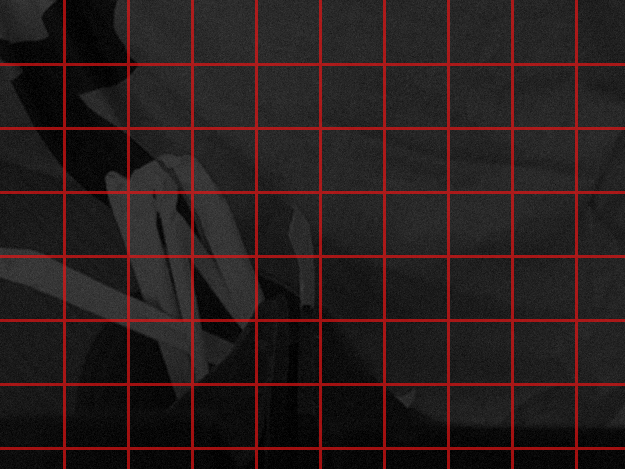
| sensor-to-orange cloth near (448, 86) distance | 9 in |
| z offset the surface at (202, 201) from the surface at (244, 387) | 5 in |
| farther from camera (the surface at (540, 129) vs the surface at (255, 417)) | the surface at (540, 129) |
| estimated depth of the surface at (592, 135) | 10 in |
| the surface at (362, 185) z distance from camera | 11 in |
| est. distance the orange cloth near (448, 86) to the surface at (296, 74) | 2 in |
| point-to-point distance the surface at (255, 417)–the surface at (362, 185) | 7 in |
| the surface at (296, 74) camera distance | 10 in |
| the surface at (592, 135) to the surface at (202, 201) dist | 6 in |
